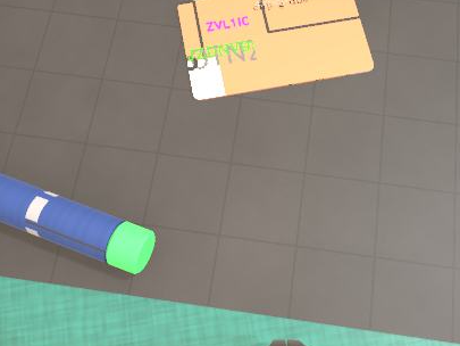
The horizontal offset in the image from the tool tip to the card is 0.3 cm to the left.
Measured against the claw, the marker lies left.
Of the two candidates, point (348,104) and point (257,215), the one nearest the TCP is point (257,215).
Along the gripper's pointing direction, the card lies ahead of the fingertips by 5.0 cm.
